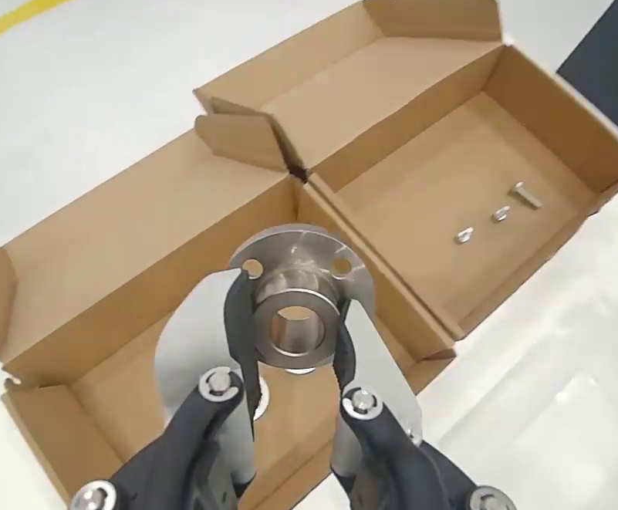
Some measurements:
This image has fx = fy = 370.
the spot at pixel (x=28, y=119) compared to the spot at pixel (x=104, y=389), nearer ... spot at pixel (x=104, y=389)
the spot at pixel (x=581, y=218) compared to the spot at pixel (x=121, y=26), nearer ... spot at pixel (x=581, y=218)
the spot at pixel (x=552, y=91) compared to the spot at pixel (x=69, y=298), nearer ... spot at pixel (x=69, y=298)
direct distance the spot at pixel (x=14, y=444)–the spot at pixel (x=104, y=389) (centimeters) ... 10.3
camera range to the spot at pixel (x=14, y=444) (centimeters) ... 30.9
